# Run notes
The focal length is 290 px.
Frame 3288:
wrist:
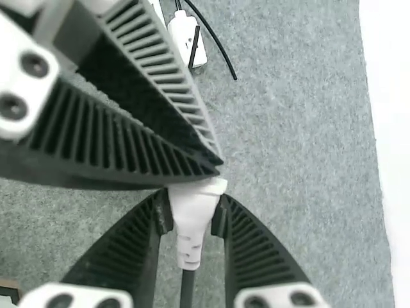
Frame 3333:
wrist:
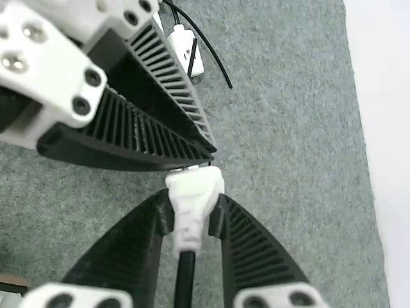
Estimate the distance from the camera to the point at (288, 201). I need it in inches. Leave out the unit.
16.0
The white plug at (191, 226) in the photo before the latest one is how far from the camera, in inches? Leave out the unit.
4.9
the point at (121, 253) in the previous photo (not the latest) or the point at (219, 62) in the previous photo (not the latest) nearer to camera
point at (121, 253) in the previous photo (not the latest)
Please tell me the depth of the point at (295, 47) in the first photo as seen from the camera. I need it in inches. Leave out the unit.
16.1
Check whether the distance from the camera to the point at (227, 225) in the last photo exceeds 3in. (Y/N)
Y.
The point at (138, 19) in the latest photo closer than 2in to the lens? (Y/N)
N.
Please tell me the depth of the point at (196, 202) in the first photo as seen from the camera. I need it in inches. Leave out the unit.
4.8
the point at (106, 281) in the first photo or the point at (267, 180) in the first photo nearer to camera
point at (106, 281) in the first photo
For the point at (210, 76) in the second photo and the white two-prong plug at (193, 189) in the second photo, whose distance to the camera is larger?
point at (210, 76) in the second photo
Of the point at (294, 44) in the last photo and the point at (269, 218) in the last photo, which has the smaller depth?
point at (269, 218) in the last photo
